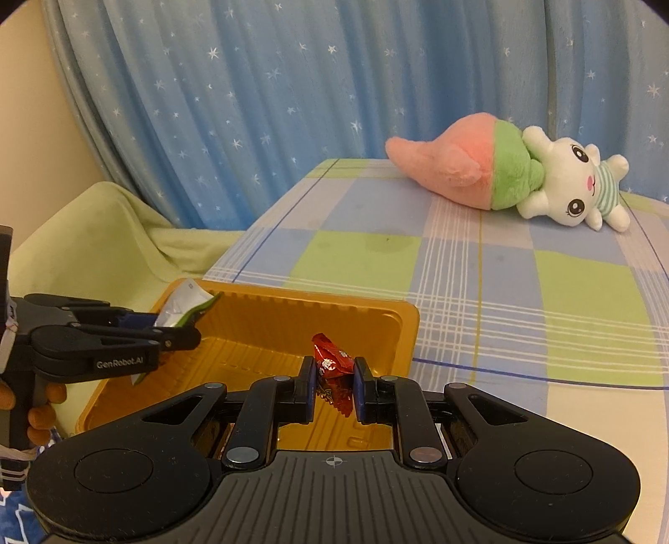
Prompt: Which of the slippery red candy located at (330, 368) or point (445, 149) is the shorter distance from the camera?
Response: the slippery red candy located at (330, 368)

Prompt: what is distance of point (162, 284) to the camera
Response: about 1.060 m

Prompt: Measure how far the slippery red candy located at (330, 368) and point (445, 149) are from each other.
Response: about 0.340 m

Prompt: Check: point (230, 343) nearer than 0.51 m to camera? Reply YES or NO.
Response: YES

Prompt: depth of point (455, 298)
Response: about 0.310 m

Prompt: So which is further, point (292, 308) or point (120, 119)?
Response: point (120, 119)

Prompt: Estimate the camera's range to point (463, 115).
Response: about 0.566 m

